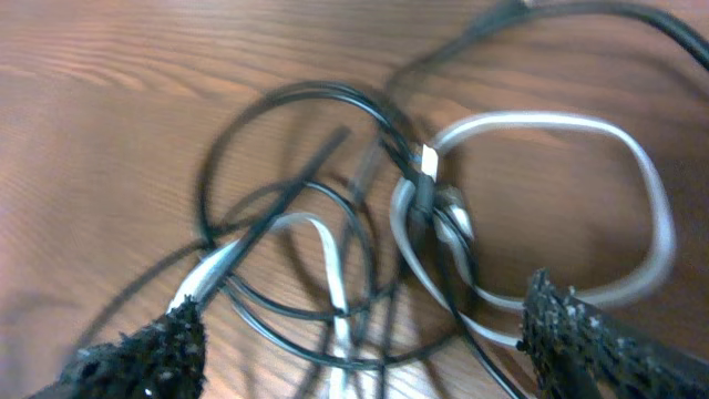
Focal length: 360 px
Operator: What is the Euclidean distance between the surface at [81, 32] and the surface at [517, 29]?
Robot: about 19.1 inches
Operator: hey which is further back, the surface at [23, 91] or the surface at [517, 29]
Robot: the surface at [23, 91]
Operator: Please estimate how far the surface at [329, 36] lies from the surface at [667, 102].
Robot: about 8.0 inches
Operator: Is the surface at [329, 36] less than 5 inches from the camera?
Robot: nope
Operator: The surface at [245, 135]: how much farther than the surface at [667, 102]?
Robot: about 3.8 inches
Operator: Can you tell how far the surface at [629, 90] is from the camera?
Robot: about 6.8 inches
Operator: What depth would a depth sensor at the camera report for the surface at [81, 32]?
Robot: about 16.8 inches
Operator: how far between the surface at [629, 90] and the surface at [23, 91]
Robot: about 23.2 inches
